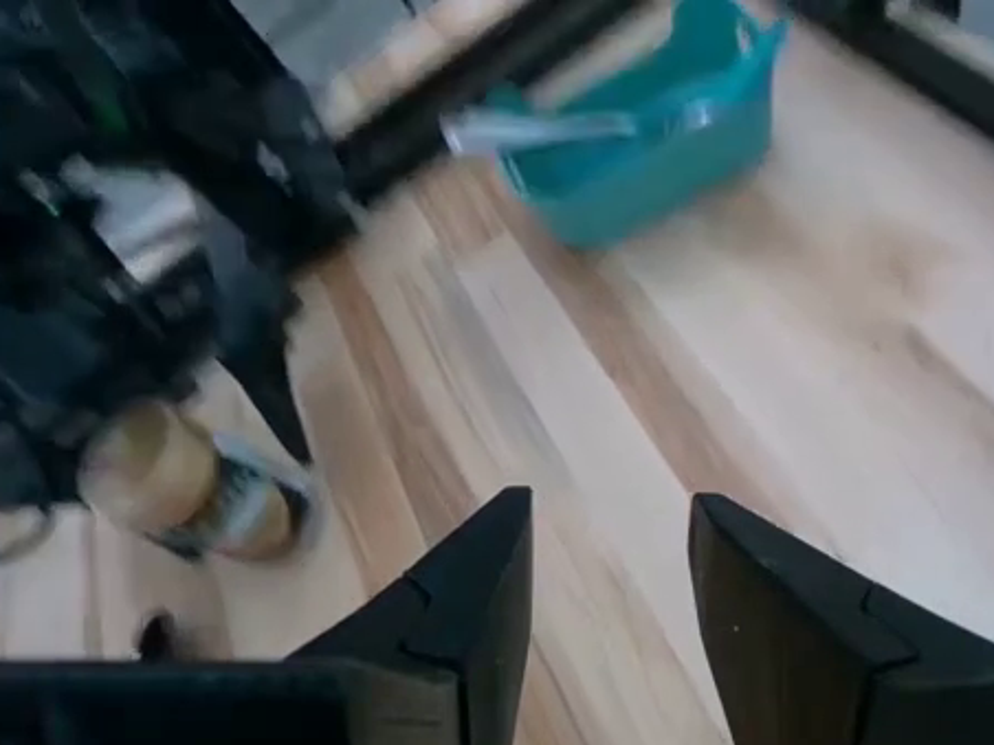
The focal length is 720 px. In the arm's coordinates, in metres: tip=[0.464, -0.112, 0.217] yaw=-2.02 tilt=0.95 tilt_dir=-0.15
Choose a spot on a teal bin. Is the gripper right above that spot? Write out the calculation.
Teal bin: pixel (599, 187)
Going straight down, the gripper lands at: (785, 702)
Offset right in the image ≈ -0.050 m
Offset up in the image ≈ 0.253 m
Image right, in the arm's axes = (cos(yaw), sin(yaw)) = (cos(-2.02), sin(-2.02)) = (-0.434, -0.901)
Image up, in the arm's axes = (-sin(yaw), cos(yaw)) = (0.901, -0.434)
Move = offset right × image right + offset up × image up = -0.050 × (-0.434, -0.901) + 0.253 × (0.901, -0.434) = (0.250, -0.065) m
Target = tip + move = (0.464, -0.112) + (0.250, -0.065) = (0.714, -0.177) m
Distance to move = √(0.250² + (-0.065)²) = 0.258 m
Lined up (within 0.02 m)? 0.258 ≥ 0.02, so no
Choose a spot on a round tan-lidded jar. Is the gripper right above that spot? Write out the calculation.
Round tan-lidded jar: pixel (148, 471)
Going straight down, the gripper lands at: (785, 702)
Offset right in the image ≈ -0.282 m
Offset up in the image ≈ 0.110 m
Image right, in the arm's axes = (cos(yaw), sin(yaw)) = (cos(-2.02), sin(-2.02)) = (-0.434, -0.901)
Image up, in the arm's axes = (-sin(yaw), cos(yaw)) = (0.901, -0.434)
Move = offset right × image right + offset up × image up = -0.282 × (-0.434, -0.901) + 0.110 × (0.901, -0.434) = (0.221, 0.206) m
Target = tip + move = (0.464, -0.112) + (0.221, 0.206) = (0.685, 0.094) m
Distance to move = √(0.221² + 0.206²) = 0.302 m
Lined up (within 0.02 m)? 0.302 ≥ 0.02, so no
